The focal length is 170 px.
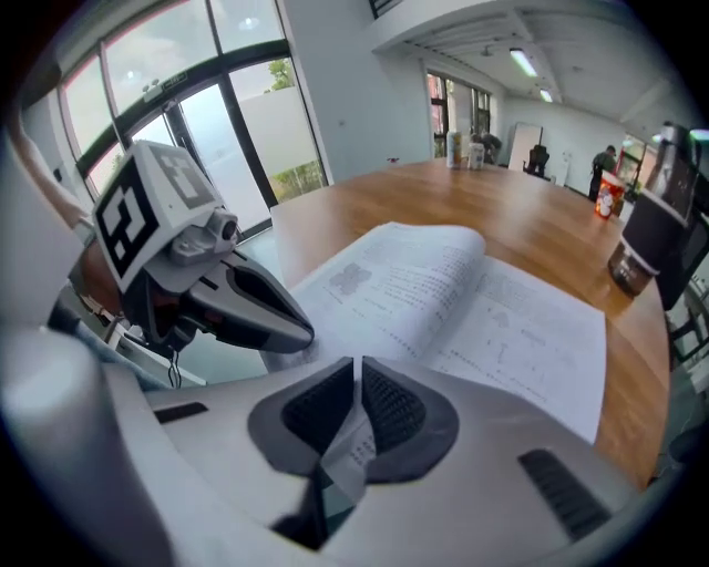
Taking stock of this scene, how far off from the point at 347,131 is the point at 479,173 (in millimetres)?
2467

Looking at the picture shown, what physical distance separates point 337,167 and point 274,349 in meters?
2.832

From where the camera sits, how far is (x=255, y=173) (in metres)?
2.039

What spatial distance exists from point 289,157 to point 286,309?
9.645ft

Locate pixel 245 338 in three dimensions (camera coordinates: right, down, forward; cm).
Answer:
(-8.1, 4.5, 10.3)

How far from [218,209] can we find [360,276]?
16.0 cm

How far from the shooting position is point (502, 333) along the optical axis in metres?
0.113

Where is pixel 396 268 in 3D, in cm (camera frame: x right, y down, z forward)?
(4.6, -0.9, 19.4)

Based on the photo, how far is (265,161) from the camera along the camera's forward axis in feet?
6.667

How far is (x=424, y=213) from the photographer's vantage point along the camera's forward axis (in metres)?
0.306

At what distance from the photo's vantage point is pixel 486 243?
0.211 metres

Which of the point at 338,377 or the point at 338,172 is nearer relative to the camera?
the point at 338,377

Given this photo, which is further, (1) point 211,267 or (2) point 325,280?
(2) point 325,280

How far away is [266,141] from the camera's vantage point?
187.1 cm

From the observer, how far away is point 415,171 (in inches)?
22.63

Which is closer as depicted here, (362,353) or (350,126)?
(362,353)

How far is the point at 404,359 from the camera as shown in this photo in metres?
0.121
